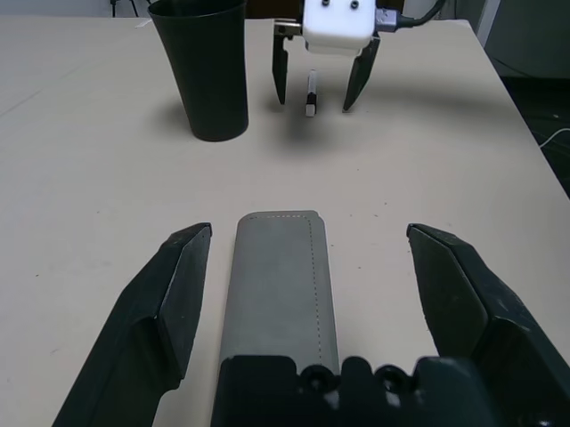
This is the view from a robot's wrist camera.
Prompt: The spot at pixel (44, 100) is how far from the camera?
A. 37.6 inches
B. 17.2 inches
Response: B.

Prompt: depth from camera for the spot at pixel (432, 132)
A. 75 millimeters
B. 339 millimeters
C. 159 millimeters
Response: B.

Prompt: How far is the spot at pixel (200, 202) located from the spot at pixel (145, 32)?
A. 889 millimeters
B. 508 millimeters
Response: B.

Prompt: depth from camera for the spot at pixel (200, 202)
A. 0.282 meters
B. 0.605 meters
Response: A.

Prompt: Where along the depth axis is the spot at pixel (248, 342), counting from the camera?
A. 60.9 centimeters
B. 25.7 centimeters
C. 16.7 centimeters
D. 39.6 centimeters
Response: C.

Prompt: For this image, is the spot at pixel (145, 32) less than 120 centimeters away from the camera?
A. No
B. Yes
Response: B.

